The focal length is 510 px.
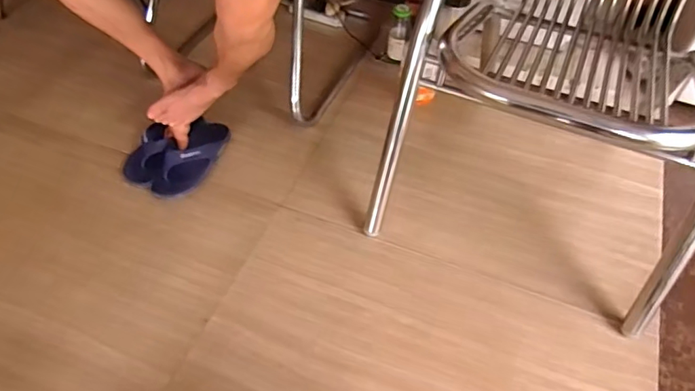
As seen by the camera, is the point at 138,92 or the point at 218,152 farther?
the point at 138,92

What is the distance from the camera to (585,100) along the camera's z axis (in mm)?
1292

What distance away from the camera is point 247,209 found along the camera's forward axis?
1154 mm

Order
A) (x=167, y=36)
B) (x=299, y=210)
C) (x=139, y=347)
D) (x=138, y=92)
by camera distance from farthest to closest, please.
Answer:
(x=167, y=36), (x=138, y=92), (x=299, y=210), (x=139, y=347)

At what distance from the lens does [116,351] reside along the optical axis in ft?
3.085

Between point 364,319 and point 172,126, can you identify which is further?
point 172,126

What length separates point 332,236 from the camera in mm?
1119

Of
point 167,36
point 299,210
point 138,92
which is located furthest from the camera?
point 167,36

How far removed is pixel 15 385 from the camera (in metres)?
0.905

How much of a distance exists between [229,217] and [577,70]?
94.0 cm

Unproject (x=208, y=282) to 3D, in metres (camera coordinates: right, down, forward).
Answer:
(-0.283, 0.176, 1.036)

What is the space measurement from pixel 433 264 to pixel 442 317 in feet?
0.442

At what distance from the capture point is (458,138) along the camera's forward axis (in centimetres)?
135.4

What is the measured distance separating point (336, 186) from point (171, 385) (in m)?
0.554

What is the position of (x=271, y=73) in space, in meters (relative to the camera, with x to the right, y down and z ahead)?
(-0.213, -0.343, 1.436)

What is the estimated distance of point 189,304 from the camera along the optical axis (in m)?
1.002

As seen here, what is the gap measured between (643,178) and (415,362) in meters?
0.765

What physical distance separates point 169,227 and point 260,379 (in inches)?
16.22

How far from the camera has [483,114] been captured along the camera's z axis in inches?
54.96

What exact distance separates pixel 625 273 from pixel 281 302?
2.364 feet

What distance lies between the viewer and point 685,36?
4.218 feet

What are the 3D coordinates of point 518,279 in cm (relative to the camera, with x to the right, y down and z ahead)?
(35.4, 17.3, 105.6)

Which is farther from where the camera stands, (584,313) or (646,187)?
(646,187)
